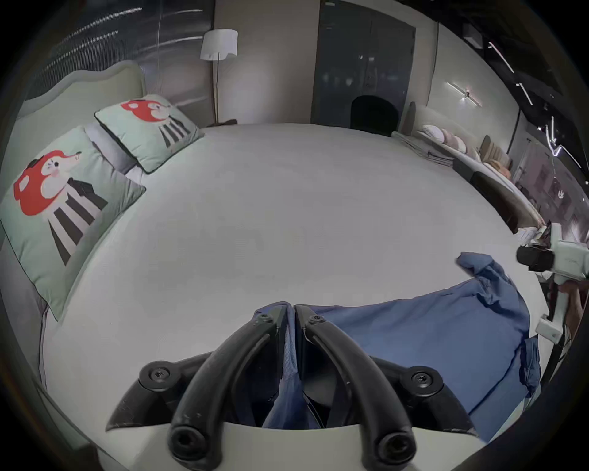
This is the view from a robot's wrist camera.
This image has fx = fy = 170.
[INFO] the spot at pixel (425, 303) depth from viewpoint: 18.6 centimeters
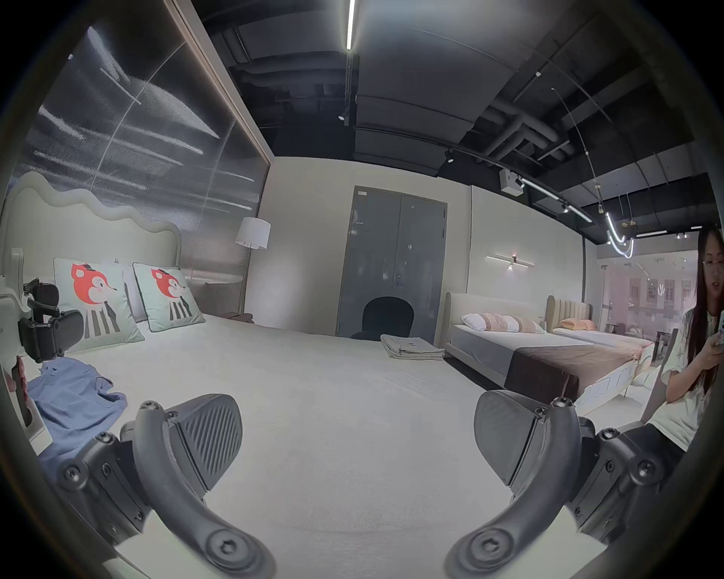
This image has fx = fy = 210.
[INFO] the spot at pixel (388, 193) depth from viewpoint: 295.6 centimeters
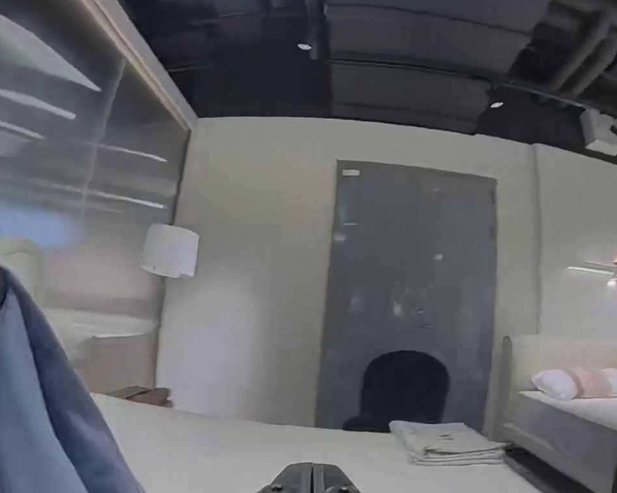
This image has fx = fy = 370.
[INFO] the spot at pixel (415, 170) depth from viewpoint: 311.0 centimeters
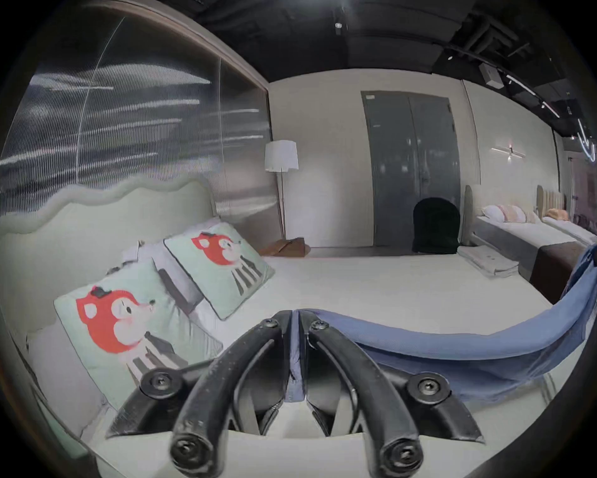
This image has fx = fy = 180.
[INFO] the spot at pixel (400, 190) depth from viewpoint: 218.5 centimeters
